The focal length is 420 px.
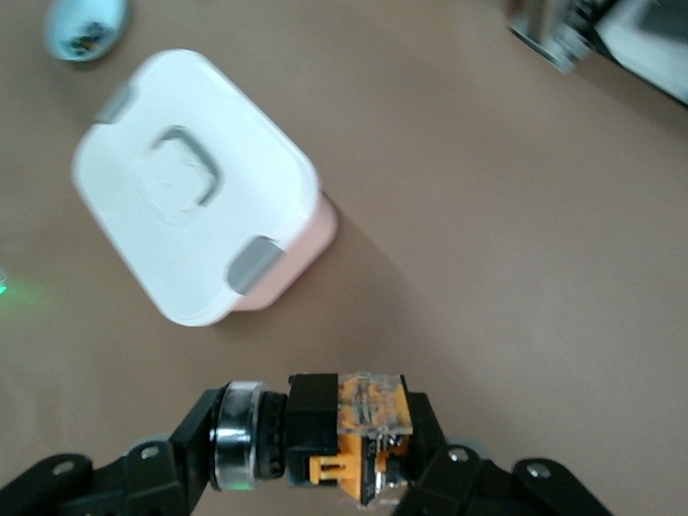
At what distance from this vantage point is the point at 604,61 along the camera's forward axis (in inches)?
19.86

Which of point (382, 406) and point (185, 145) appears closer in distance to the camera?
point (382, 406)

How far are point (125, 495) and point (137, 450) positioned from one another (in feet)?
0.05

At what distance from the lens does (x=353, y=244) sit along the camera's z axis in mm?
569

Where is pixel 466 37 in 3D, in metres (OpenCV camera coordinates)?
(0.164, -0.305, 0.566)

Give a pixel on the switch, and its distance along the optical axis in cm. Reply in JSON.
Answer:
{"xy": [345, 435], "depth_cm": 12.7}

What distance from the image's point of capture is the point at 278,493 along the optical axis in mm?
540

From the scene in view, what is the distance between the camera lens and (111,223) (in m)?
0.49

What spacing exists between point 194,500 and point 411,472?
0.07 meters

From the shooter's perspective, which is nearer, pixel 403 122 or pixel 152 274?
pixel 152 274

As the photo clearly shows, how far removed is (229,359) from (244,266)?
0.738 feet

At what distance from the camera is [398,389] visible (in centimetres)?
14.5

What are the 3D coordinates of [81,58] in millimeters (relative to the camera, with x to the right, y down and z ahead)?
(-511, -388, 793)

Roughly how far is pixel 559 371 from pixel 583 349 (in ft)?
0.12

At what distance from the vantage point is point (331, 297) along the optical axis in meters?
0.57

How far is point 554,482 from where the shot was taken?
0.10 m

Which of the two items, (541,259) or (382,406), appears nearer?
(382,406)

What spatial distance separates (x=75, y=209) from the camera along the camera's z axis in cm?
75.1
